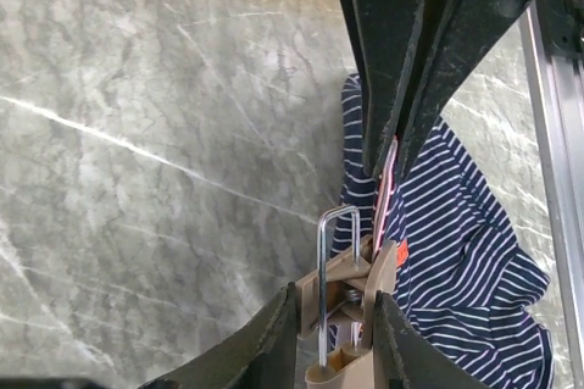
**How much approach distance remains between the fingertips and the striped cloth at column 466, row 285? Measure in m. Roughly is fine. Digits only.**
0.10

**For the next grasp on the striped cloth at column 466, row 285, shift left or shift right?**
right

